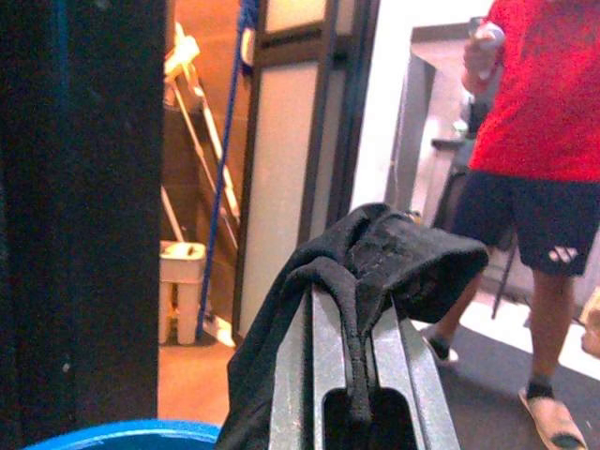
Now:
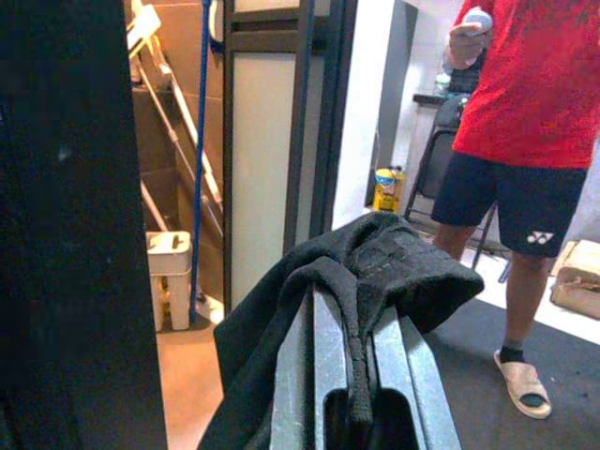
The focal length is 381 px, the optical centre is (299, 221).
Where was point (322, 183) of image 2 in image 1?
[338, 189]
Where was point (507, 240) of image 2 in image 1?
[529, 257]
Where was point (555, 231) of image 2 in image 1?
[578, 248]
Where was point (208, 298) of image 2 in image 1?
[217, 318]
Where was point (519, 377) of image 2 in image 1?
[549, 415]
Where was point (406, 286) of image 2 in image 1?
on the gripper
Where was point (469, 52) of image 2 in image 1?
[482, 65]
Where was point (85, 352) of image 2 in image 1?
[90, 204]
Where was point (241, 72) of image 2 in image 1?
[266, 85]
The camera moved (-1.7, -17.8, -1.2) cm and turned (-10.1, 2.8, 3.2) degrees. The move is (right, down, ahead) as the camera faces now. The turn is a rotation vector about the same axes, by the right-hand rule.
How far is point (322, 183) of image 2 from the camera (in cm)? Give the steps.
Same point in image 1: (338, 189)
Lens distortion: small
Corrected for the turn = (338, 189) rotated by (10.1, -2.8, -3.2) degrees = (316, 118)
Parallax in y = 118 - 183 = -65 px
Pixels from centre = 118 - 221 = -103 px
Depth = (focal length * move down - pixels from centre * move ahead) / parallax = (381 * (-17.8) - (-103) * (-1.2)) / (-65) = (-6781.8 - 123.6) / (-65) = -6905.4 / (-65) = 106.2 cm
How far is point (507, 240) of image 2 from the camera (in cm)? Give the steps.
Same point in image 1: (529, 257)
Lens distortion: small
Corrected for the turn = (529, 257) rotated by (10.1, -2.8, -3.2) degrees = (504, 178)
Parallax in y = 178 - 240 = -62 px
Pixels from centre = 178 - 221 = -43 px
Depth = (focal length * move down - pixels from centre * move ahead) / parallax = (381 * (-17.8) - (-43) * (-1.2)) / (-62) = (-6781.8 - 51.6) / (-62) = -6833.4 / (-62) = 110.2 cm
